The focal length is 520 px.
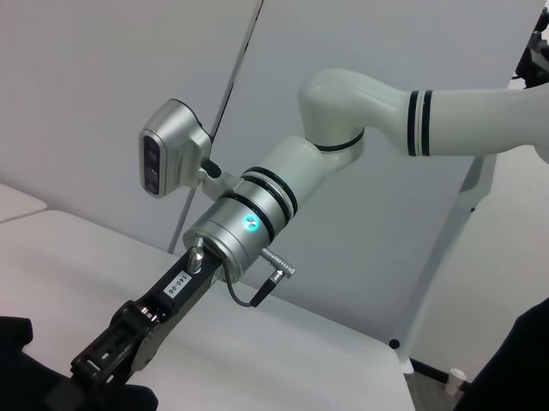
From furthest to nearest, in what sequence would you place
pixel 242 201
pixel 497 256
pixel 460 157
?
pixel 497 256
pixel 460 157
pixel 242 201

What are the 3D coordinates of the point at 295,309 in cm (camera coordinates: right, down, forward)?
(4.0, 15.2, 78.6)

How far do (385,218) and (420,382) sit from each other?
206.4 cm

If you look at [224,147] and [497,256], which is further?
[497,256]

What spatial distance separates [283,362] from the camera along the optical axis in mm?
608

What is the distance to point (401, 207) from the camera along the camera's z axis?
76.1cm

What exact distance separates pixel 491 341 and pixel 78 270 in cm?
226.7

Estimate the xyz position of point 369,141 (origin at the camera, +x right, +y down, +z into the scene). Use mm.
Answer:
(145, -97, 751)

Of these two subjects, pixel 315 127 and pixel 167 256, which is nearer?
pixel 315 127

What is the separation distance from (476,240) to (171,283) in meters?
2.215

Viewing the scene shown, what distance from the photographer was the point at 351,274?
0.790 m

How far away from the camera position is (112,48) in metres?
0.773

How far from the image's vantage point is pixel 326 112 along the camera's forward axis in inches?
18.66

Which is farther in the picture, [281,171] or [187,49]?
[187,49]

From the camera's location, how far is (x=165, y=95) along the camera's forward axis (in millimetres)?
775

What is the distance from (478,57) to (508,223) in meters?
1.823

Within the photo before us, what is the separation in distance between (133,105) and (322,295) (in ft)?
1.332

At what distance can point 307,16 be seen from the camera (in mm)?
735

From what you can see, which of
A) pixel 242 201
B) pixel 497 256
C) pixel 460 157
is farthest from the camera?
pixel 497 256

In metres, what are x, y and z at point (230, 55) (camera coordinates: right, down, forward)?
(-0.055, -0.222, 0.755)

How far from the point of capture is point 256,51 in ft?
2.459

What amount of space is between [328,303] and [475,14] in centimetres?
45.6

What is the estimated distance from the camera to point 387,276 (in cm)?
78.3
